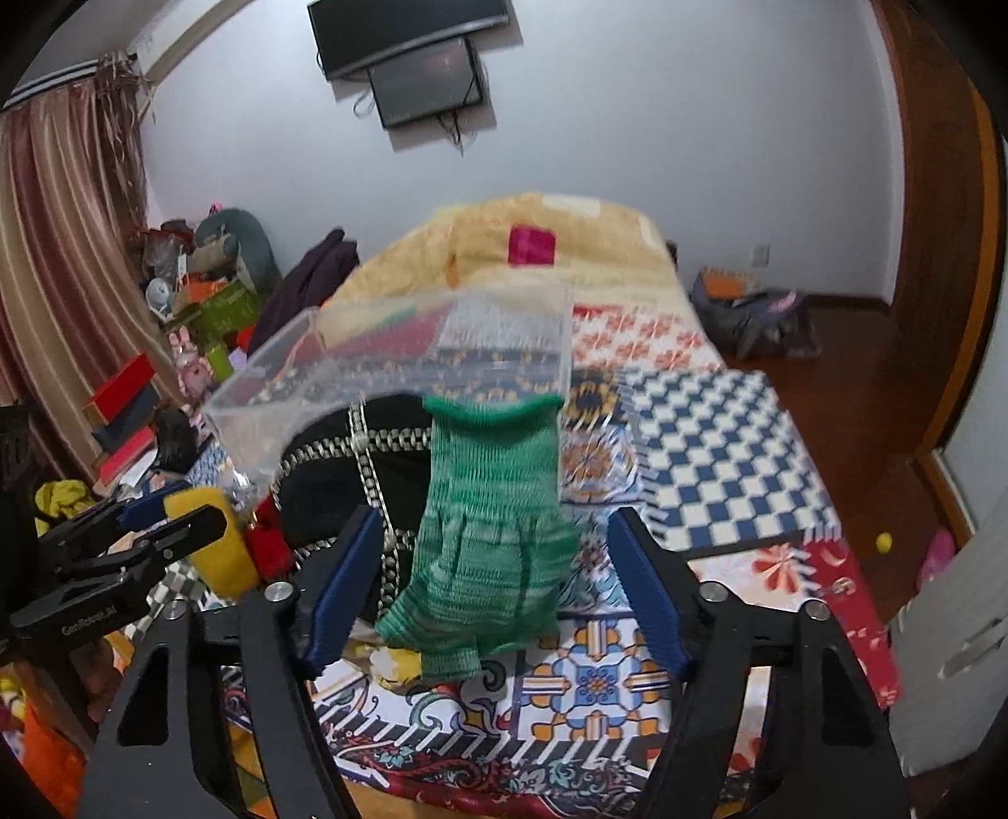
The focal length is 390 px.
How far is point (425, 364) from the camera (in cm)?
38.1
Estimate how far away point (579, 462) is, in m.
0.235
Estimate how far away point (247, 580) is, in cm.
16.3
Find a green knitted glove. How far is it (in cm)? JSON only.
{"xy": [495, 544], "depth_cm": 12.7}
